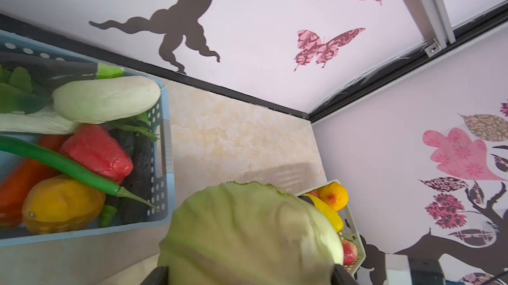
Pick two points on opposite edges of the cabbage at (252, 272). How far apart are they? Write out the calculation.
Physical size ~ 6.1 cm
Opposite edges: (169, 272), (331, 272)
Apparent size = 331 - 169 = 162 px
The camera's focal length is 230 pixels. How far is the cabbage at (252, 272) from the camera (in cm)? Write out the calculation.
Distance from the camera = focal length * physical size / apparent size = 230 * 6.1 / 162 = 8.7 cm
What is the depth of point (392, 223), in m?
0.691
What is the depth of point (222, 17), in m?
0.438
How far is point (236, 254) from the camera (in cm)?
7.9
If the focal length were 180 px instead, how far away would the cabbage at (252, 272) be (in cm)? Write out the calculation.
Distance from the camera = focal length * physical size / apparent size = 180 * 6.1 / 162 = 6.8 cm
